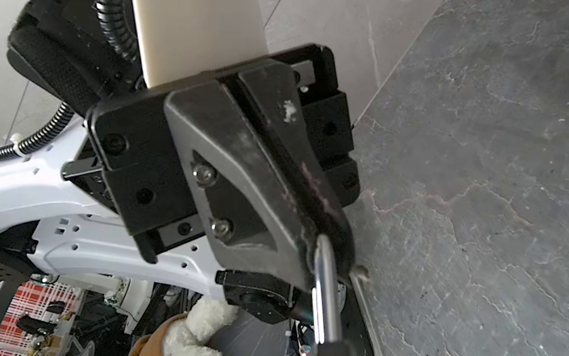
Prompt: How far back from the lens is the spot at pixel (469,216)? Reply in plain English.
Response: The distance from the camera to the spot at pixel (469,216) comes out to 0.379 m.

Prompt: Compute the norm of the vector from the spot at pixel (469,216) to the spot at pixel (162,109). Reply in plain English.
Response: The spot at pixel (469,216) and the spot at pixel (162,109) are 0.318 m apart.

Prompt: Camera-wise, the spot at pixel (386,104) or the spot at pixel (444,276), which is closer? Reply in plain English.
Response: Depth-wise, of the spot at pixel (386,104) and the spot at pixel (444,276), the nearer is the spot at pixel (444,276).

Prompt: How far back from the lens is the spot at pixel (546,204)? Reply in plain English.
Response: From the viewpoint of this photo, the spot at pixel (546,204) is 0.314 m away.

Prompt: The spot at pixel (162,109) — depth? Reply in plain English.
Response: Along the camera's viewing axis, the spot at pixel (162,109) is 0.153 m out.

